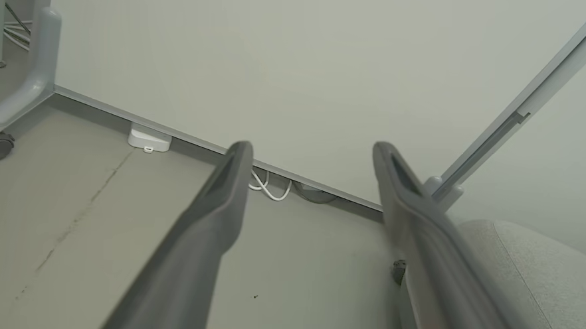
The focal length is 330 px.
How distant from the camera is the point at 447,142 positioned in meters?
0.787

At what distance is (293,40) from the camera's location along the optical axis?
637 millimetres

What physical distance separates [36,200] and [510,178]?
1092 millimetres

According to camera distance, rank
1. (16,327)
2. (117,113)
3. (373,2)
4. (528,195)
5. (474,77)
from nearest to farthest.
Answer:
1. (16,327)
2. (373,2)
3. (474,77)
4. (117,113)
5. (528,195)

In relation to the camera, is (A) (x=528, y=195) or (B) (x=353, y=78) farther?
(A) (x=528, y=195)

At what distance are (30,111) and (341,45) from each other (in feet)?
2.285

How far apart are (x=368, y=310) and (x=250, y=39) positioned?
651mm

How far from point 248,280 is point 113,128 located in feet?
1.591

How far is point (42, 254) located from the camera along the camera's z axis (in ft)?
1.841

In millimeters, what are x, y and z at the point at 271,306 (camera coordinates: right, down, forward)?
(-39, 277, 669)

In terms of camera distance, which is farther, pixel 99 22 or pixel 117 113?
pixel 117 113

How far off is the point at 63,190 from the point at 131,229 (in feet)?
0.479

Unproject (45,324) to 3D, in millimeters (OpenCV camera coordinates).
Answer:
(-348, 226, 501)

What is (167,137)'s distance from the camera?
0.818 metres

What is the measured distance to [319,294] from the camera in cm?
73.4

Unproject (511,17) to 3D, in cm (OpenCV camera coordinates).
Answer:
(44.2, -29.6, 58.3)

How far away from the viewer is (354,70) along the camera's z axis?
0.674m

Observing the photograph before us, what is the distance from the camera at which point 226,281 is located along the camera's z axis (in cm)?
66.4

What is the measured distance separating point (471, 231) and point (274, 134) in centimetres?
47.2

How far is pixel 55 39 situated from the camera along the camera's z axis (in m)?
0.655

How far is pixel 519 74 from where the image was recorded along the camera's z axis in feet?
2.168

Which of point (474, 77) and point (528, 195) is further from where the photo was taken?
point (528, 195)

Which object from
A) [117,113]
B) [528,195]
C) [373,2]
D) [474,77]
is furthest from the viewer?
[528,195]
